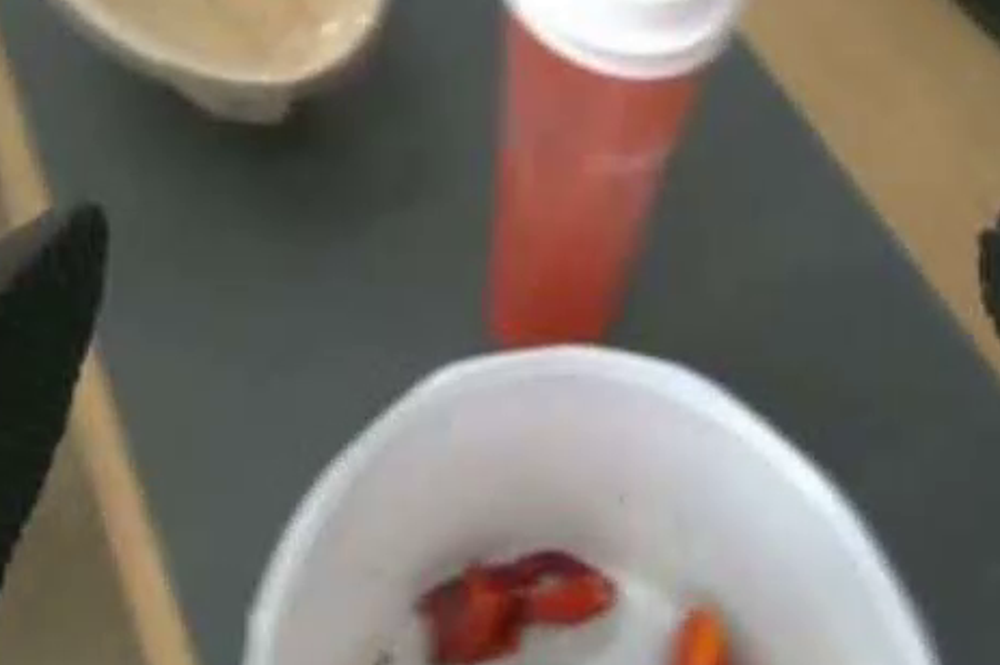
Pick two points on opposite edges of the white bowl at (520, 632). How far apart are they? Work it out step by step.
Actual size ~ 23.0 cm
Endpoints: (248, 634), (922, 631)
Apparent size = sqrt((922 - 248)**2 + (634 - 631)**2) = 674 px
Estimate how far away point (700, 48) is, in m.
0.363
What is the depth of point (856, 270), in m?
0.556
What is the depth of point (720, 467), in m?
0.402
